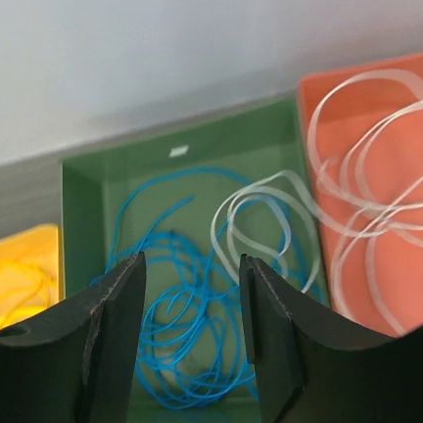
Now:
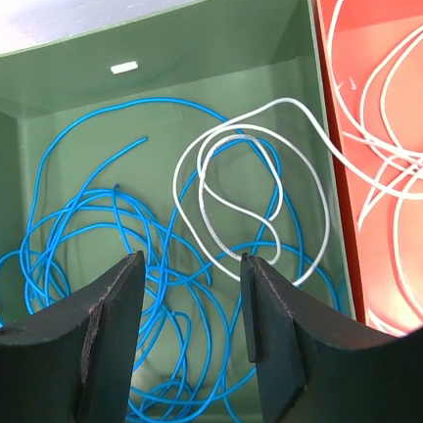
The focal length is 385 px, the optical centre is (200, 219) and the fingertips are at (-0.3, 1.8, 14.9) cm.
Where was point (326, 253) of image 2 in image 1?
[318, 276]
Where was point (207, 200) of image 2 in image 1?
[235, 240]
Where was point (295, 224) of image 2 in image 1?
[298, 257]
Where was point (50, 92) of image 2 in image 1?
[126, 167]
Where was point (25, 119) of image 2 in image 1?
[107, 184]
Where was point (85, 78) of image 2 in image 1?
[150, 158]
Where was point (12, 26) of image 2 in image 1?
[101, 125]
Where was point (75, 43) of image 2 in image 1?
[147, 141]
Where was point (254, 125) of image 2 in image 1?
[268, 187]
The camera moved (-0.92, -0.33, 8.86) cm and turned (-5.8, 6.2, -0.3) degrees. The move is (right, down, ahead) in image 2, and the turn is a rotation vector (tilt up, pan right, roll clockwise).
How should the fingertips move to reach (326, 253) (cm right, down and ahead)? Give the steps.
Match in image 1: (318, 276)
Lens distortion: small
With the camera's turn undone = (318, 276) rotated by (5.8, -6.2, 0.3) degrees = (273, 236)
Parallax in x = 273 - 326 = -53 px
Pixels from centre = 273 - 200 = 73 px
Depth = (focal length × move right - pixels from centre × move ahead) / parallax = (385 × (-0.92) - 73 × 8.86) / (-53) = (-354.2 - 646.78) / (-53) = -1000.98 / (-53) = 18.9 cm
Right of the camera = (x - centre x) × depth / focal length = (326 - 200) × 18.9 / 385 = 6.2 cm
Down from the camera = (y - centre y) × depth / focal length = (253 - 219) × 18.9 / 385 = 1.7 cm
Offset = (right, down, depth) - fingertips = (6.2, 1.7, 18.9) - (-0.3, 1.8, 14.9) = (6.5, -0.1, 4.0) cm
If I closed now, would that point be between the fingertips? no
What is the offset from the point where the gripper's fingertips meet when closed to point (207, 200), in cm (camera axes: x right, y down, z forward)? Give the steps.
Match in image 1: (235, 240)
Lens distortion: small
With the camera's turn undone = (235, 240) rotated by (5.8, -6.2, 0.3) degrees = (193, 201)
Parallax in x = 193 - 207 = -14 px
Pixels from centre = 193 - 200 = -7 px
Depth = (focal length × move right - pixels from centre × move ahead) / parallax = (385 × (-0.92) - (-7) × 8.86) / (-14) = (-354.2 - (-62.02)) / (-14) = -292.18 / (-14) = 20.9 cm
Right of the camera = (x - centre x) × depth / focal length = (207 - 200) × 20.9 / 385 = 0.4 cm
Down from the camera = (y - centre y) × depth / focal length = (200 - 219) × 20.9 / 385 = -1.0 cm
Offset = (right, down, depth) - fingertips = (0.4, -1.0, 20.9) - (-0.3, 1.8, 14.9) = (0.7, -2.8, 6.0) cm
If I closed now, would that point be between the fingertips? no
